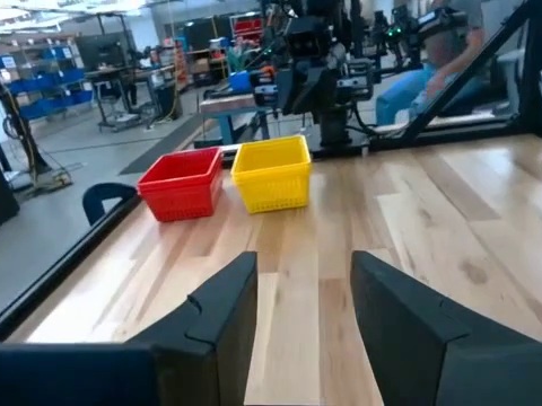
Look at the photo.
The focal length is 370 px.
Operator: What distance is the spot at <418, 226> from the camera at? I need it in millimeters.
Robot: 455
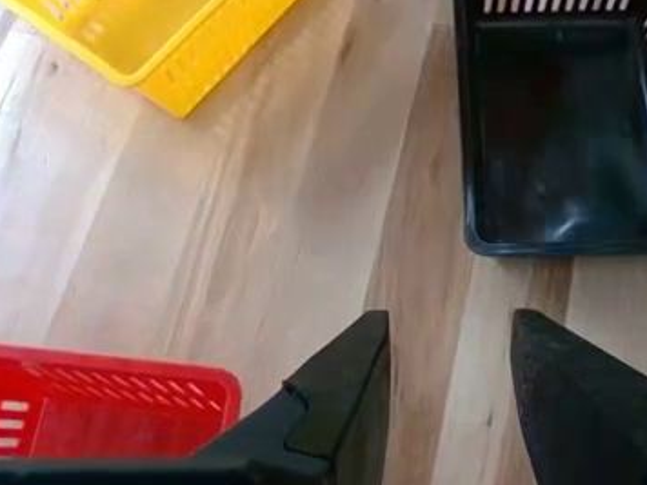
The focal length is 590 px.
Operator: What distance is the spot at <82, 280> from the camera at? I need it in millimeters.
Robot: 289
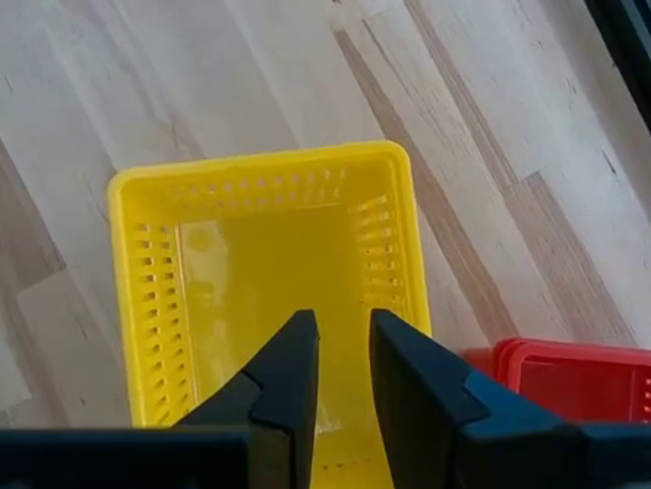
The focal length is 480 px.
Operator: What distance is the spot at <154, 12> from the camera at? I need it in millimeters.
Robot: 238
